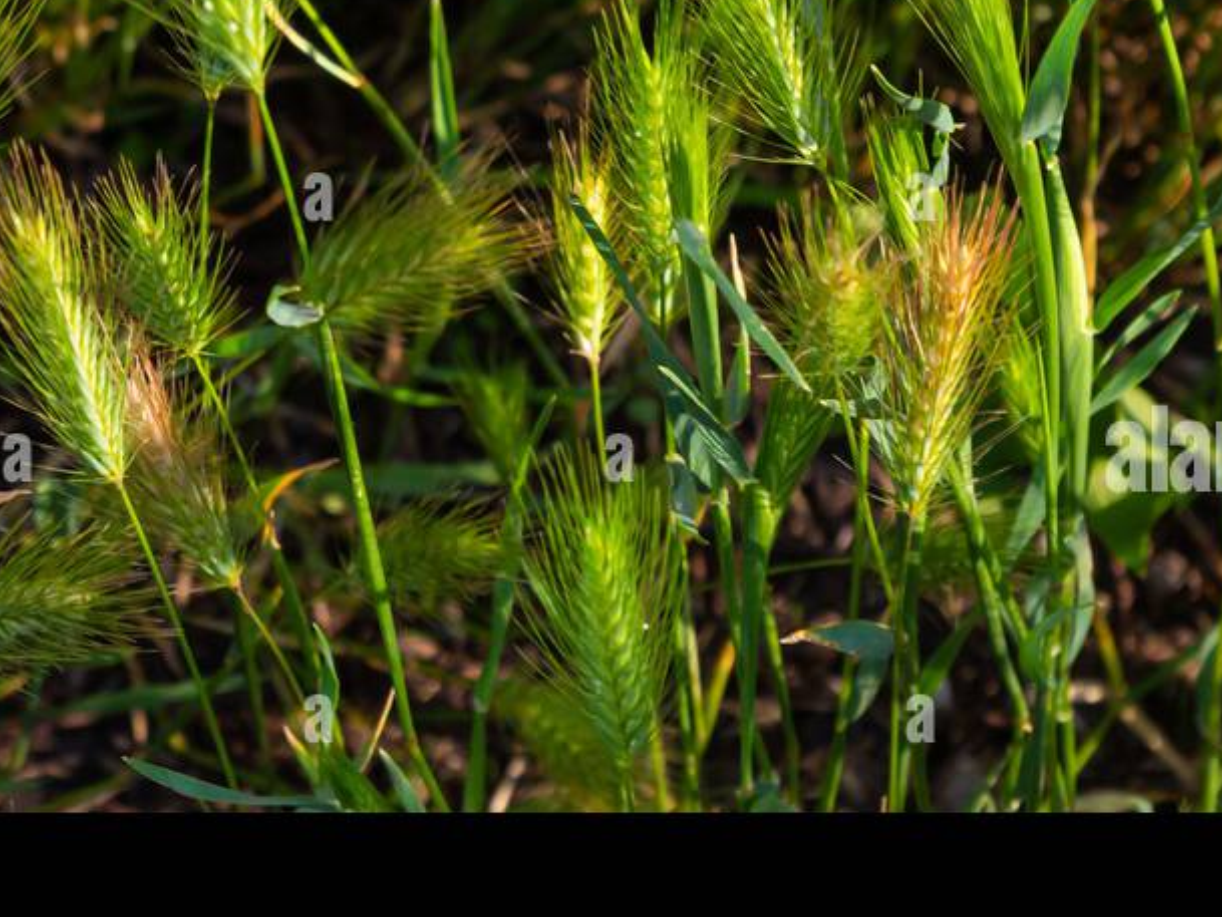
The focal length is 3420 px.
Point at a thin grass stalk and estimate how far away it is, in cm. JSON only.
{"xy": [352, 470], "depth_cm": 68.3}
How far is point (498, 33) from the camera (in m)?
0.928
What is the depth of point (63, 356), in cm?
68.6
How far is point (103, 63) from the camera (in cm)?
91.7
